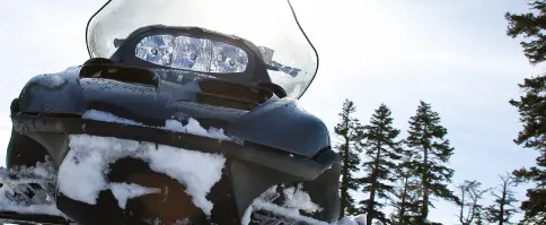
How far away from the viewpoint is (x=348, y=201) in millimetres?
33093

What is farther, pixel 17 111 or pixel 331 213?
pixel 331 213

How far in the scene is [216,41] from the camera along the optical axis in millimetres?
2952

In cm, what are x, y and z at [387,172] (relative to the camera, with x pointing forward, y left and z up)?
(3474, -678, -360)

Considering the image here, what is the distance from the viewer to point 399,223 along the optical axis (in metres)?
32.7

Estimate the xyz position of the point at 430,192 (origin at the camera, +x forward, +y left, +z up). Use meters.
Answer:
(33.45, -8.92, -4.61)

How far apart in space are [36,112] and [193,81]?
26.9 inches

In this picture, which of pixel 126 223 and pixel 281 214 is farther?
pixel 281 214

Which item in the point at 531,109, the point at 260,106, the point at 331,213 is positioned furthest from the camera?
the point at 531,109

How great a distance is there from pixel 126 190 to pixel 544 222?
67.2 ft

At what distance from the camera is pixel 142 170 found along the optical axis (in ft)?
6.36

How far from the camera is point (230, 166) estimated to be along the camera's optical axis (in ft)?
6.71

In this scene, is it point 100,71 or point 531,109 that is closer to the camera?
point 100,71

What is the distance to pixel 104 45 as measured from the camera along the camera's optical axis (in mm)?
3286

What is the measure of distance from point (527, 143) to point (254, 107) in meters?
20.2

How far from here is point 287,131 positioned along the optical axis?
7.46 feet

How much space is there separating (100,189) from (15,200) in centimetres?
80

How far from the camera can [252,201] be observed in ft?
7.29

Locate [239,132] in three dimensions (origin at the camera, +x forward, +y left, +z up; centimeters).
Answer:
(210, 13, -8)

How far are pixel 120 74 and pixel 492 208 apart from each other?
37.2m

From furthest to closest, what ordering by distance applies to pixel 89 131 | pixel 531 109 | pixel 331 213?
pixel 531 109
pixel 331 213
pixel 89 131

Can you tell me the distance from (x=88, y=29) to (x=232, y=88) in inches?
50.4

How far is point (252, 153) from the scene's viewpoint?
82.1 inches
